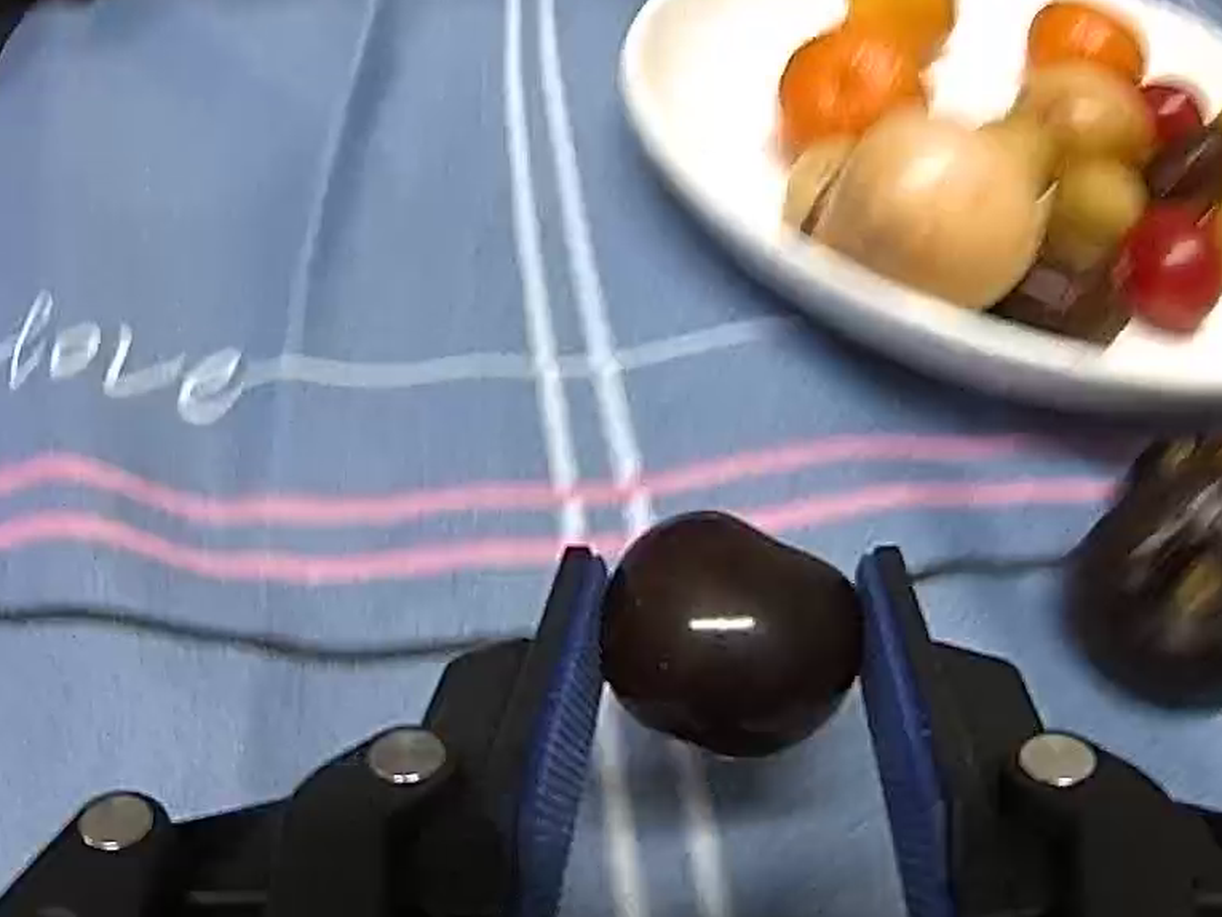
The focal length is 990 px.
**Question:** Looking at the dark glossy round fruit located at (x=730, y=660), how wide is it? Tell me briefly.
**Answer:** I'd put it at 3.2 cm.

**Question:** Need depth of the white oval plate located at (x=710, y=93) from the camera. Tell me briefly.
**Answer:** Its depth is about 30.8 cm.

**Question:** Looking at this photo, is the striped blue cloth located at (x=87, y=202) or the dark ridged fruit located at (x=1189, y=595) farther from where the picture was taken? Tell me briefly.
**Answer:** The striped blue cloth is more distant.

